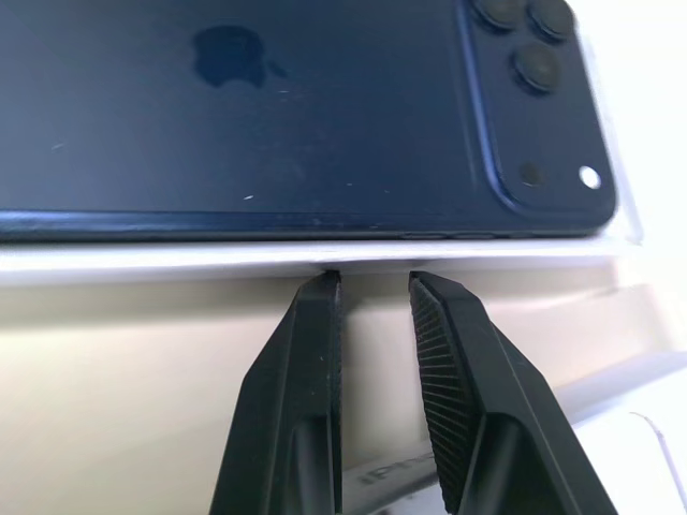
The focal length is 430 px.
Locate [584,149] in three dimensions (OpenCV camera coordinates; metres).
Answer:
(0.067, -0.029, 0.114)

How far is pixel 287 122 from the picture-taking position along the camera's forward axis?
8.5 cm

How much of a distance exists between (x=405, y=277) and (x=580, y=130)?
2.52 inches

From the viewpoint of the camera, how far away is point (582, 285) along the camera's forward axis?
134 mm

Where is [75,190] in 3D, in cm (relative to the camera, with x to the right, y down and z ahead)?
(-4.4, -1.1, 7.0)

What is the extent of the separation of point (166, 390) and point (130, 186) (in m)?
0.04

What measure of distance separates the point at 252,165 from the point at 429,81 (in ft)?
0.16

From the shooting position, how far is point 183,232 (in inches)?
2.83

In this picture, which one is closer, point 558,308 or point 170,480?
point 170,480

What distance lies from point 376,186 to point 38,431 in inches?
3.16

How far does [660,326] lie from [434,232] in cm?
10.3

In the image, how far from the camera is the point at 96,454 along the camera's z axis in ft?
0.26

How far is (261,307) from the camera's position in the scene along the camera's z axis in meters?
0.09

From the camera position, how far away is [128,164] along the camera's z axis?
0.07 m

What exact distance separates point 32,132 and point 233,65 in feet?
0.12

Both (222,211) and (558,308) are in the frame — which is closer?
(222,211)

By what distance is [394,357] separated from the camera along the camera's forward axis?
102 mm

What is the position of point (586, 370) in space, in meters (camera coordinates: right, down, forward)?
(0.073, 0.034, 0.124)

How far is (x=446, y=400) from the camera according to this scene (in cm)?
7.0

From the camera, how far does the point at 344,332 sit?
100mm

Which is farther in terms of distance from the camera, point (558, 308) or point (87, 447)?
point (558, 308)
